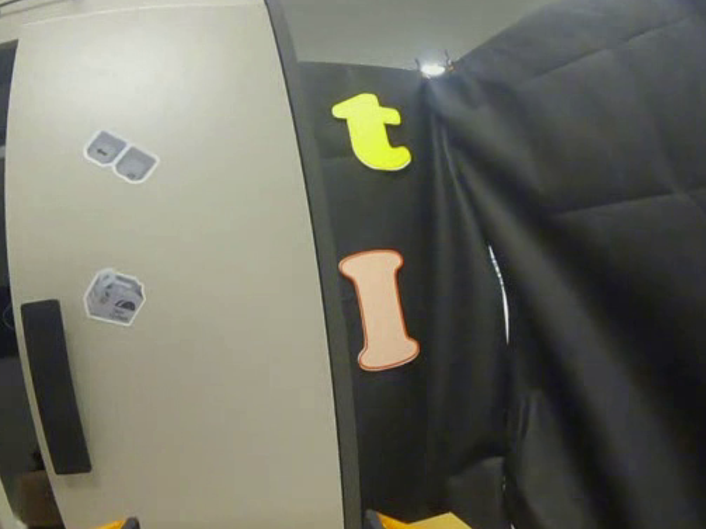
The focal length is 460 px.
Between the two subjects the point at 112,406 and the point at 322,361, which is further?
the point at 322,361

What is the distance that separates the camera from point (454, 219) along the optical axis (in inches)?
49.32

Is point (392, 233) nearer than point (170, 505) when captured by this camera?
No

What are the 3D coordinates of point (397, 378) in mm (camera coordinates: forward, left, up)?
(1062, -116, -307)

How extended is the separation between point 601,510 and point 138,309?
1.024m

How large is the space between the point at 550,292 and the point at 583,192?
27.0 cm

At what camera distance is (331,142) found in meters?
1.152

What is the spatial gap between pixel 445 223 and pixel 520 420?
0.624m

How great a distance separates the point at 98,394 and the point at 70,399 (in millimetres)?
24

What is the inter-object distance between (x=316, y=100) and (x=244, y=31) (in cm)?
83.9

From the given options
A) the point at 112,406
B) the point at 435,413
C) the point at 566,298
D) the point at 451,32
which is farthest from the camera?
the point at 451,32

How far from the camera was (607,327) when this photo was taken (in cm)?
83.8

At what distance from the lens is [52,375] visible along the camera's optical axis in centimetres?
23.3

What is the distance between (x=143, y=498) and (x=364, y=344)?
79.1 cm

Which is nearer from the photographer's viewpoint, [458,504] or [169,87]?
[169,87]

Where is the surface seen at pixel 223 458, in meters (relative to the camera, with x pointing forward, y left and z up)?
(0.301, 0.094, -0.166)

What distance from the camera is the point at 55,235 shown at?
0.874 feet

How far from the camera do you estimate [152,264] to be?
298 mm

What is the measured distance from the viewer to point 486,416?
106.9cm

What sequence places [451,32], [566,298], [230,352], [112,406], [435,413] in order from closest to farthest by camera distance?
[112,406] < [230,352] < [566,298] < [435,413] < [451,32]

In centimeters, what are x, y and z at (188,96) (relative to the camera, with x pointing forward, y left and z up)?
(33.8, 12.7, 16.7)

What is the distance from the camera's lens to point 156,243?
0.994ft

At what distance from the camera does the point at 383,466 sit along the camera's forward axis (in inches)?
39.07
